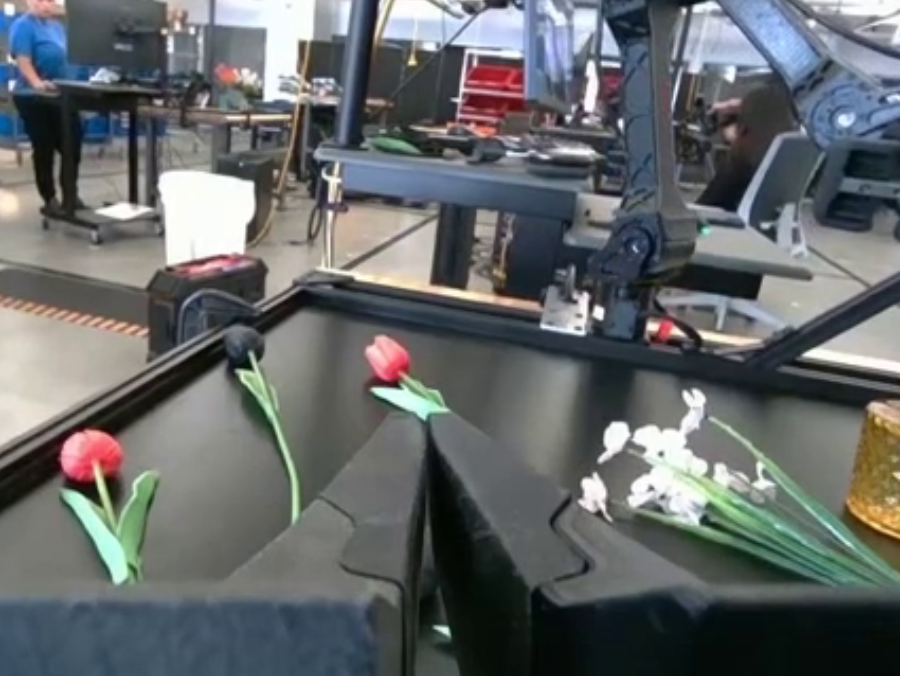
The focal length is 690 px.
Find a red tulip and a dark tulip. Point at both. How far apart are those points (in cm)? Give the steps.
Red tulip: at (92, 448), depth ≈ 41.9 cm
Dark tulip: at (242, 338), depth ≈ 61.2 cm
Gap across the image ≈ 8.6 cm
Depth gap = 61.2 − 41.9 = 19.3 cm
Distance = √(gap across the image² + depth gap²) = √(8.6² + 19.3²) = 21.1 cm
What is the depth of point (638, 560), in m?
0.061
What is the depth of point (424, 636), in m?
0.319
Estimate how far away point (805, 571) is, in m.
0.399
